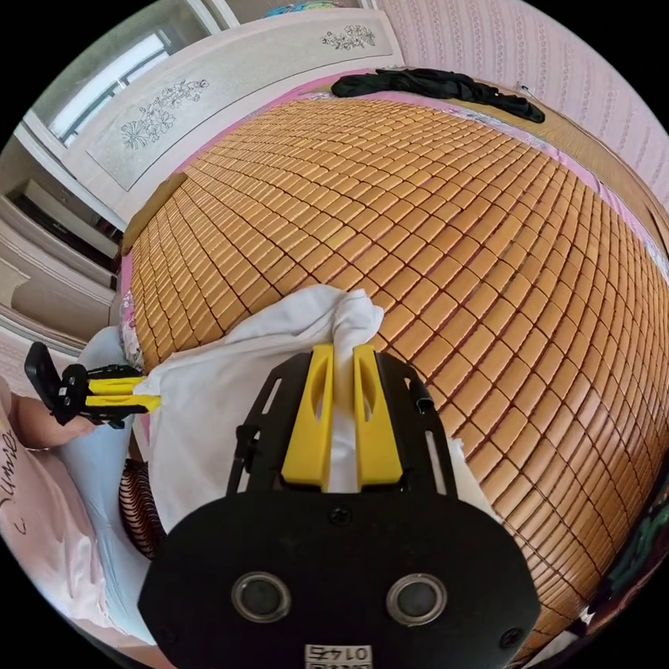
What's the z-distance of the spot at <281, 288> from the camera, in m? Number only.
0.181
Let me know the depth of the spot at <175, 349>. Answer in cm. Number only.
18.8
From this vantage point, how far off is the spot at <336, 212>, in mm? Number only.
195
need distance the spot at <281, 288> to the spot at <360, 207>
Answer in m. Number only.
0.109
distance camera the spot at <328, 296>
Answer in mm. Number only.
156
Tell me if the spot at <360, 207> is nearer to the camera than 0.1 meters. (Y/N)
N.
